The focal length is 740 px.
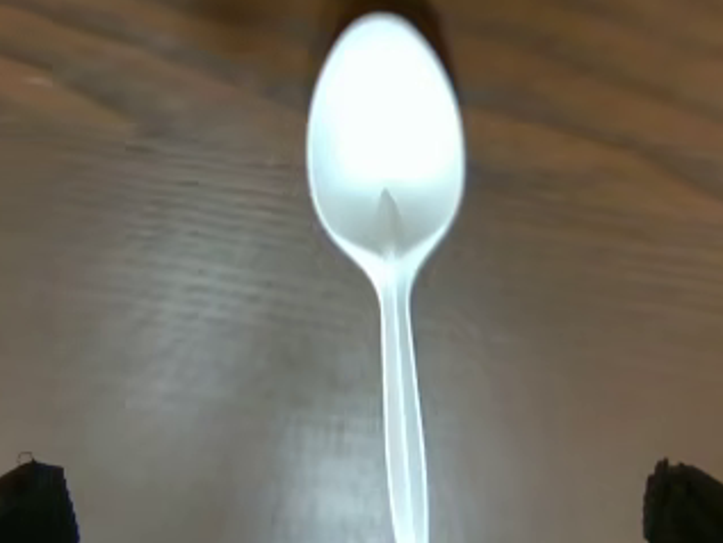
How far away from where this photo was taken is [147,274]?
189mm

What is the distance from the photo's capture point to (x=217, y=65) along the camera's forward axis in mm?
170

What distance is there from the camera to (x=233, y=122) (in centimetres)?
17.5

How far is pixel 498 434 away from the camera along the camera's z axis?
21.2 cm

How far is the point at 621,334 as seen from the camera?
0.663 feet

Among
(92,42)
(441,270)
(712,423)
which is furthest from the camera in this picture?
(712,423)

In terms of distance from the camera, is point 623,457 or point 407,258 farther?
point 623,457

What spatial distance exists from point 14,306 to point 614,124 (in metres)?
0.158

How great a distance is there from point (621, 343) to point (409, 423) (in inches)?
2.44

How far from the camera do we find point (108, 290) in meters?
0.190

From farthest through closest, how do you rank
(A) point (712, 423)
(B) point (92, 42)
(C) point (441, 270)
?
(A) point (712, 423), (C) point (441, 270), (B) point (92, 42)

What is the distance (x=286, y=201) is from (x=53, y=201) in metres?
0.057

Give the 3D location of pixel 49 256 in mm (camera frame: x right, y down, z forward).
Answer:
(-79, -4, 186)

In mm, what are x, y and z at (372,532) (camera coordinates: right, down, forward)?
(3, 78, 223)

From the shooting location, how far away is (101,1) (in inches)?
6.44

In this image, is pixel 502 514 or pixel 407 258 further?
pixel 502 514

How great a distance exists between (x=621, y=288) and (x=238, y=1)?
12.1 cm

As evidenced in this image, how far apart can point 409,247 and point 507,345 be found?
0.043 metres

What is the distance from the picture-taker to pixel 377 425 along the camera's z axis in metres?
0.209

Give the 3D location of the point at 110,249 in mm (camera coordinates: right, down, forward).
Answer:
(-63, -6, 186)

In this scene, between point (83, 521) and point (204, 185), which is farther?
point (83, 521)

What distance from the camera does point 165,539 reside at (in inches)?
8.70

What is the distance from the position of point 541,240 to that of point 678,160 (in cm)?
3.9
